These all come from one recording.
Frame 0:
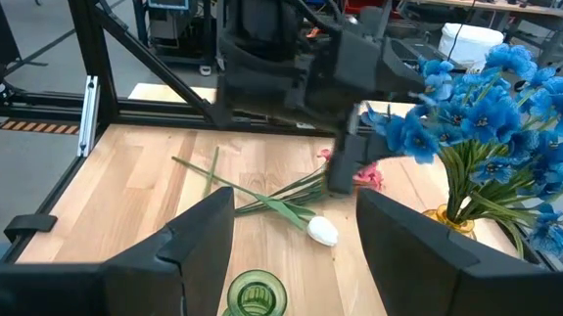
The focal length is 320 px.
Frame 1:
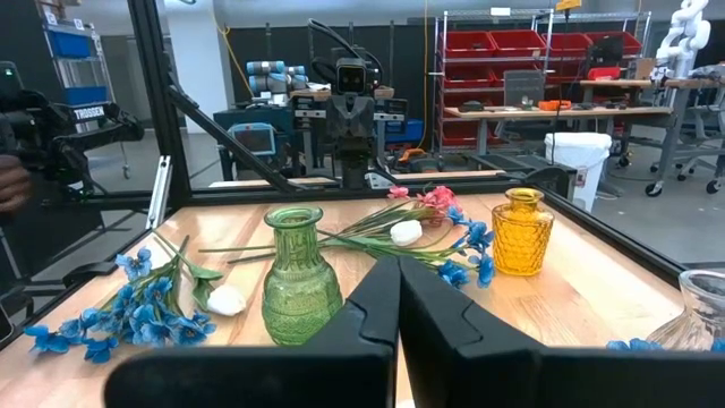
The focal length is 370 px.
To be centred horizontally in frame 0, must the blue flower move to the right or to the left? left
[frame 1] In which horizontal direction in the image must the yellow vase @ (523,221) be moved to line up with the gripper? left
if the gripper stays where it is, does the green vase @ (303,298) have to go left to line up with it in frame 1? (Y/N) N
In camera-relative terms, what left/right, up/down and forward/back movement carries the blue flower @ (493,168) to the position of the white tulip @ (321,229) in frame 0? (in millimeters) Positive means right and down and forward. (-120, 103, 187)
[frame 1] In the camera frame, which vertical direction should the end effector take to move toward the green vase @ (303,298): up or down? down
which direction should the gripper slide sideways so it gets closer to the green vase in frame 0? left
